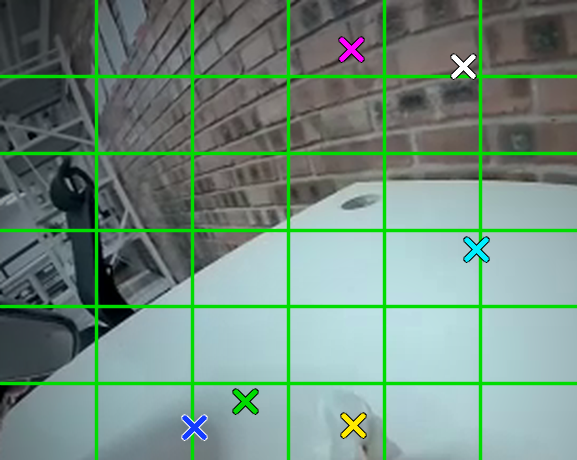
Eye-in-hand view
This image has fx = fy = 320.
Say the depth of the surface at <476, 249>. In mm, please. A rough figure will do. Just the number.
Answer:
228
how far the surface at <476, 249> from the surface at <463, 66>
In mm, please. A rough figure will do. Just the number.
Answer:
263
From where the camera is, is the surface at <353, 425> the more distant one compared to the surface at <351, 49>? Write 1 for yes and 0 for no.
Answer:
0
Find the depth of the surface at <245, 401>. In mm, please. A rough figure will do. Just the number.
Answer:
165
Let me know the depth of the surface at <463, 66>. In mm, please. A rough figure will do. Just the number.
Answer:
357
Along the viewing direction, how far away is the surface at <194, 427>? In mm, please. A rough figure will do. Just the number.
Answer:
160
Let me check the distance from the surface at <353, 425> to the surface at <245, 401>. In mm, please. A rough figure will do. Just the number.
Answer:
85
